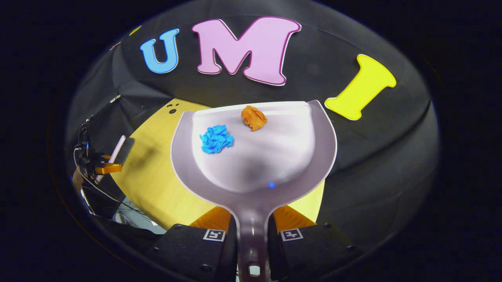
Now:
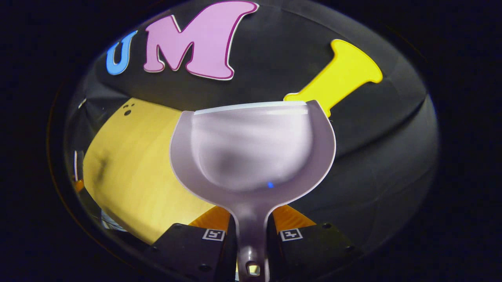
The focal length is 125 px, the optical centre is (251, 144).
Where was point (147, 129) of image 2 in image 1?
hidden
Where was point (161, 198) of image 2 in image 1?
hidden
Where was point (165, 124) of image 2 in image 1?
hidden
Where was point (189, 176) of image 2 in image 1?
moved
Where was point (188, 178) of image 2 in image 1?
moved
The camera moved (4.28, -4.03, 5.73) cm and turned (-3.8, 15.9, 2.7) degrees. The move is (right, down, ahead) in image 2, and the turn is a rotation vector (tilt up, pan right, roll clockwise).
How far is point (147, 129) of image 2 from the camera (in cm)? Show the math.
In image 1: hidden, so can't triangulate
Depth by eye ≈ 46.5 cm
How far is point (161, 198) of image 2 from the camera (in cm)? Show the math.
In image 1: hidden, so can't triangulate
Depth by eye ≈ 38.2 cm
